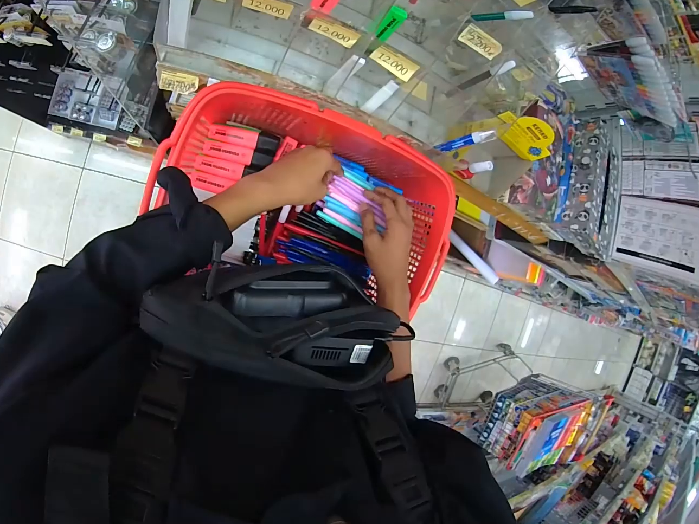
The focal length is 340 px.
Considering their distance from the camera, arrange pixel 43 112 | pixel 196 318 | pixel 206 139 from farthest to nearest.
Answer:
pixel 43 112, pixel 206 139, pixel 196 318

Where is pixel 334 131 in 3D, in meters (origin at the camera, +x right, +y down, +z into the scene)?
(-0.018, -0.209, 0.510)

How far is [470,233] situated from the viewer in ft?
4.037

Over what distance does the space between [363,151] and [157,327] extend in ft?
1.383

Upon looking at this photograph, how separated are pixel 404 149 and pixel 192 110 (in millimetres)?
273

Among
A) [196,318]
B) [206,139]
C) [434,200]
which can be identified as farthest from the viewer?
[434,200]

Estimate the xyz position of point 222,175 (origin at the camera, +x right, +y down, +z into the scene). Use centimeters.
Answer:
(-18.0, -12.7, 44.9)

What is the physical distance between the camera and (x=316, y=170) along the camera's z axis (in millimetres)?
397

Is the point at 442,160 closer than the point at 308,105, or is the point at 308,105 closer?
the point at 308,105

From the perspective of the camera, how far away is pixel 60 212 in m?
0.935

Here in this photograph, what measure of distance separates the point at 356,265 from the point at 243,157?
24.7cm

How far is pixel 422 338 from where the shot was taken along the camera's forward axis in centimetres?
171.6

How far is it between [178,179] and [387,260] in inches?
11.53

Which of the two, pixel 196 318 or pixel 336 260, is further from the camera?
pixel 336 260

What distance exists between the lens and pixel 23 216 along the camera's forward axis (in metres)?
0.831

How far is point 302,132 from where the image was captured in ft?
1.637

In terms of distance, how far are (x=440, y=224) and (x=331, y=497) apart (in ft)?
1.340

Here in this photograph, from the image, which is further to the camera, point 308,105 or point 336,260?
point 336,260

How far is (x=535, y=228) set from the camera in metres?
0.601

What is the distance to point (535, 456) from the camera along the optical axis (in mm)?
1177

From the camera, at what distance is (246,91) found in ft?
1.086

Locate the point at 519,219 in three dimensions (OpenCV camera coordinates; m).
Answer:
(0.330, -0.077, 0.579)

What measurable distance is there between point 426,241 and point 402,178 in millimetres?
113
